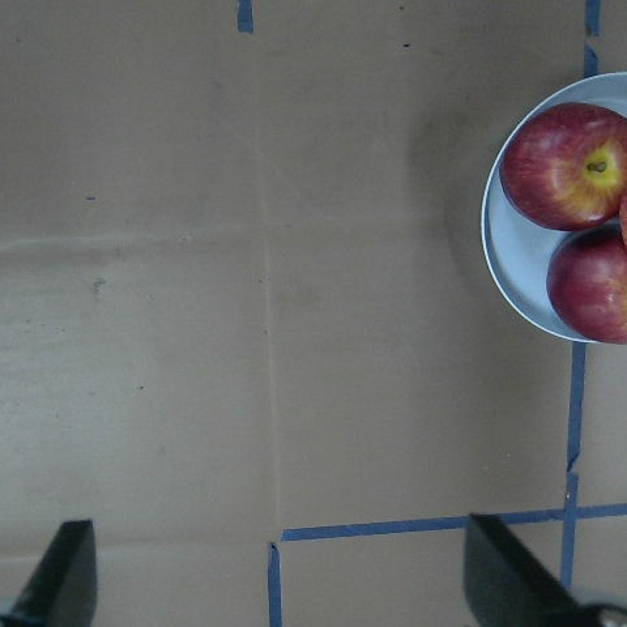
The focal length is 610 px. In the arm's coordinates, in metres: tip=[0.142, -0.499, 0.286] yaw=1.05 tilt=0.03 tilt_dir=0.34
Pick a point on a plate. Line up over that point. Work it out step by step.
Plate: at (520, 247)
Where the gripper would land: (241, 347)
Error right in the picture ≈ 0.194 m
Error up in the picture ≈ 0.066 m
Picture right, in the arm's axes = (cos(yaw), sin(yaw)) = (cos(1.05), sin(1.05)) = (0.498, 0.867)
Picture up, in the arm's axes = (-sin(yaw), cos(yaw)) = (-0.867, 0.498)
Move = error right * picture right + error up * picture up = 0.194 * (0.498, 0.867) + 0.066 * (-0.867, 0.498) = (0.039, 0.201) m
Goal = tip + move = (0.142, -0.499) + (0.039, 0.201) = (0.181, -0.298) m
Distance to move = sqrt(0.039^2 + 0.201^2) = 0.205 m
Already lined up (within 0.02 m)? 0.205 >= 0.02, so no
